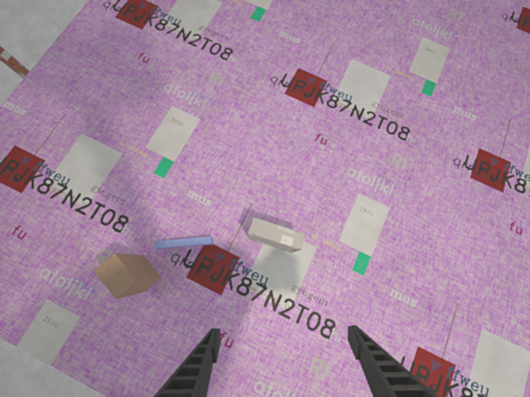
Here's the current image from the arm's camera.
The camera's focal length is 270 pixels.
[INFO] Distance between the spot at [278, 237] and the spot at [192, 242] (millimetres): 143
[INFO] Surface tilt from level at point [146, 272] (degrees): 90
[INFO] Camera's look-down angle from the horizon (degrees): 76
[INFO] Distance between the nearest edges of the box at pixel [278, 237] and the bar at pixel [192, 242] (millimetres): 57
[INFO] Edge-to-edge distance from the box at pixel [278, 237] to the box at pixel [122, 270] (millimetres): 143
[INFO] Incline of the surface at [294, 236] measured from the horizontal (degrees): 0
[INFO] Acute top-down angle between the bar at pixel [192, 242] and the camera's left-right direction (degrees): 6
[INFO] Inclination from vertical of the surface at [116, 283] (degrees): 90
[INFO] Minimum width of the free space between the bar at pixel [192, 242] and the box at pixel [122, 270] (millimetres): 23
